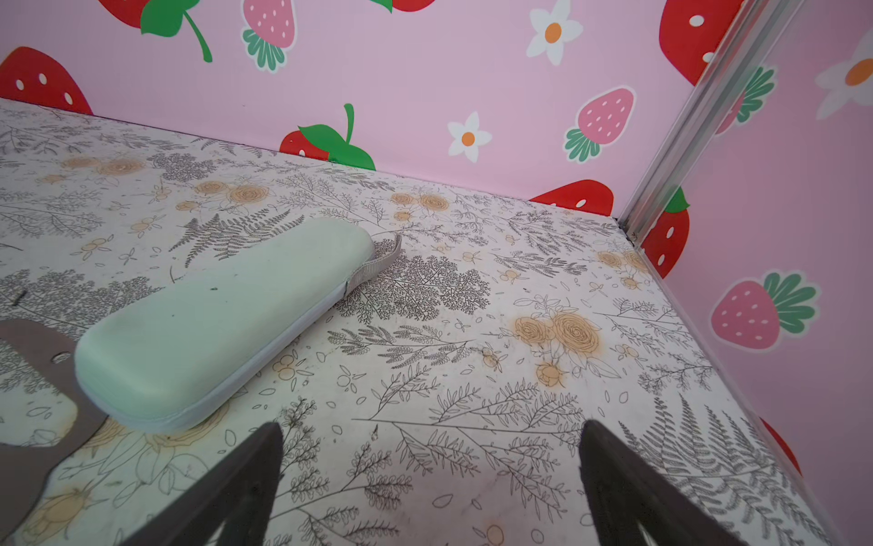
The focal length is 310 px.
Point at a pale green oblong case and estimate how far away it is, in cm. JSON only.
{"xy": [168, 357], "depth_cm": 15.0}
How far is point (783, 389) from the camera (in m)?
0.261
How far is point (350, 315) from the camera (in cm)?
24.2
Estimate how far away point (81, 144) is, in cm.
36.7
